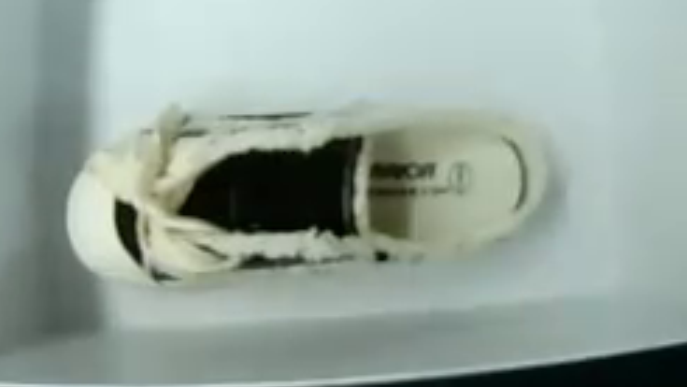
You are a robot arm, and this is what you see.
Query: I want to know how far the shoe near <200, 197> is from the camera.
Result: About 282 mm.
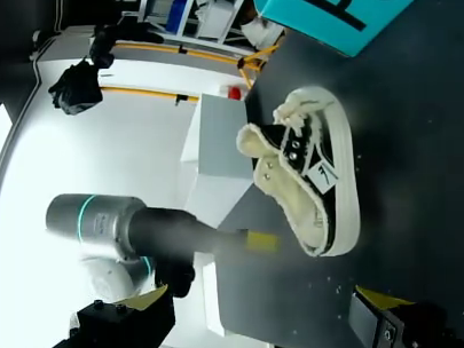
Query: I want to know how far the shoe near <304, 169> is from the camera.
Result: About 281 mm.
